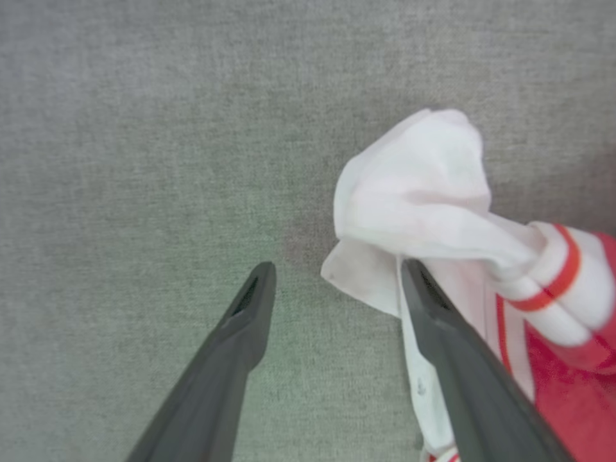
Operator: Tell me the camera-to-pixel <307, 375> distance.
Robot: 13 cm.
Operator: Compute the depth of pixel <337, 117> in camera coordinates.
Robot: Maybe 11 cm.
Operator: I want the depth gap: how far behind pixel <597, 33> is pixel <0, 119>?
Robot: Pixel <0, 119> sits 4 cm further back.
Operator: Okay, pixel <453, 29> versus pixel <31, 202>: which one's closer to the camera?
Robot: Should be pixel <453, 29>.
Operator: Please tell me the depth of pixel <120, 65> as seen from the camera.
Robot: Its depth is about 12 cm.
